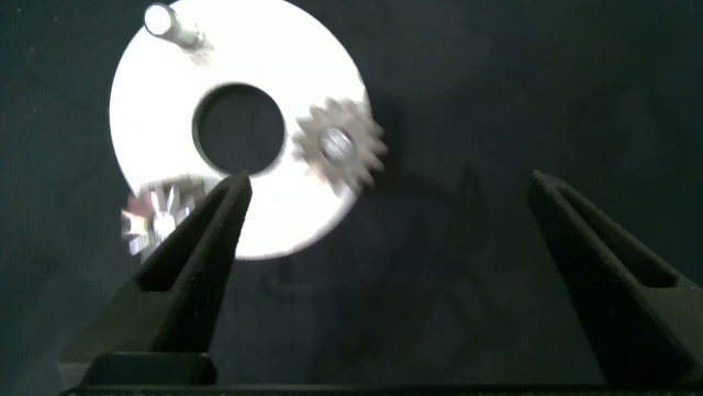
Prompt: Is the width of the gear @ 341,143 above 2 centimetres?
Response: yes

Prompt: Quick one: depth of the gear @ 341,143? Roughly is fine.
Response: 16 centimetres

